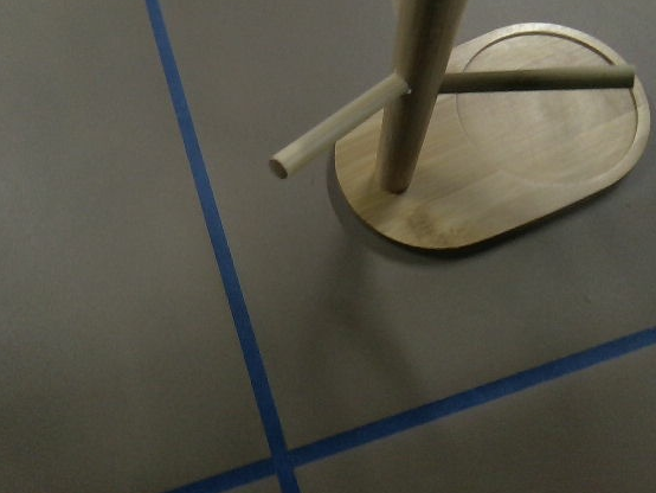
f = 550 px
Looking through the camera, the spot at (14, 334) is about 34.0 centimeters away.
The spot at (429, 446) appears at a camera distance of 31.6 centimeters.
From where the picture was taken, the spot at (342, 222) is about 36.0 centimeters away.
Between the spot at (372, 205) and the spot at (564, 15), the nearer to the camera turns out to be the spot at (372, 205).
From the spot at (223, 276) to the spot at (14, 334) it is 13.4 centimeters.
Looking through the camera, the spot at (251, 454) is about 31.6 centimeters away.
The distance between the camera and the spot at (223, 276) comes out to 34.9 centimeters.
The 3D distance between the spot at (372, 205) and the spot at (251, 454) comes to 16.7 centimeters.
